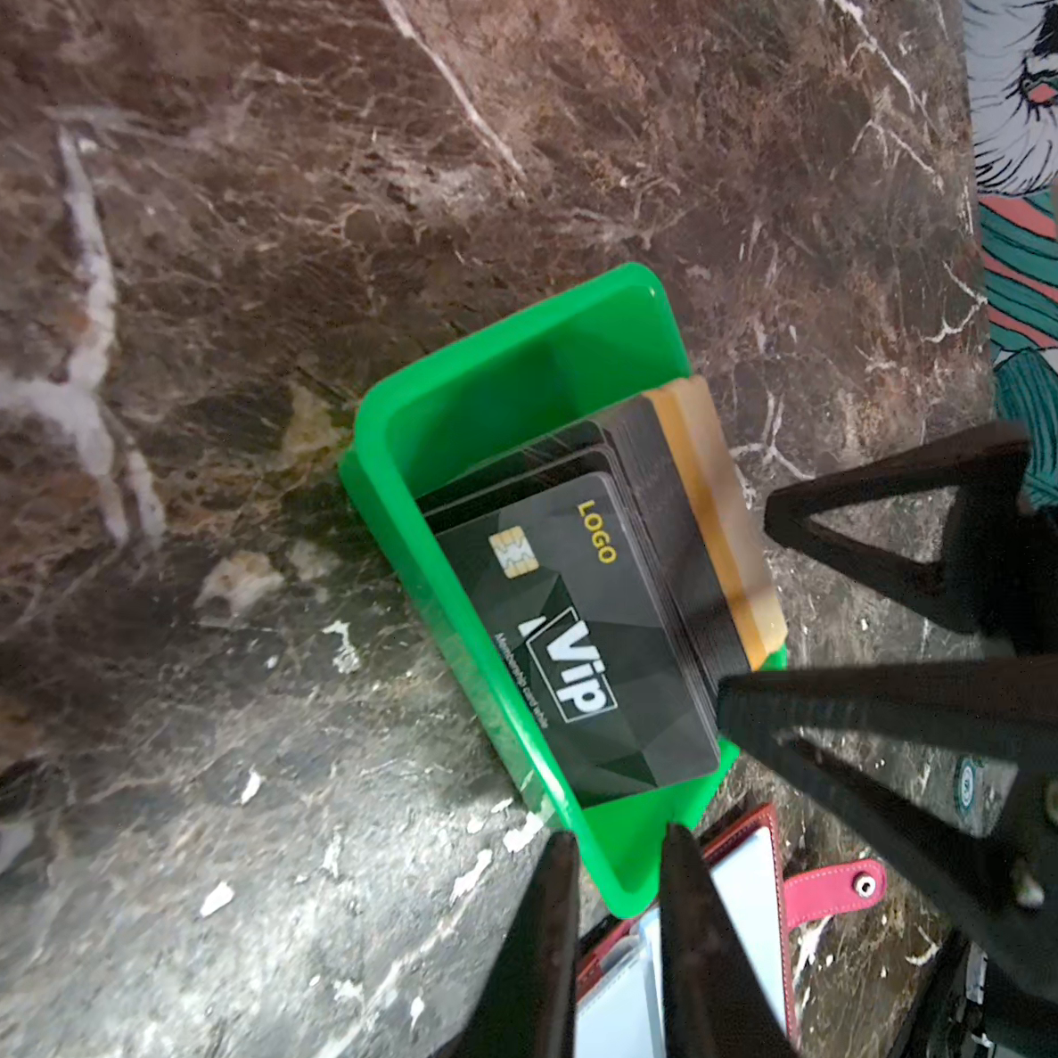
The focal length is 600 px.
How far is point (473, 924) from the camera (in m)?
0.162
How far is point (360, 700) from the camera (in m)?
0.143
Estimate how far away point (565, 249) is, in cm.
19.2
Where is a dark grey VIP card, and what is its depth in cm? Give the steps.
Position in the image: (557, 585)
Edge pixels: (520, 500), (650, 788)
Apparent size = √((650 − 520)² + (788 − 500)²) = 316 px
True size ≈ 8.1 cm
Depth = focal length × true size / apparent size = 600 × 8.1 / 316 = 15.4 cm
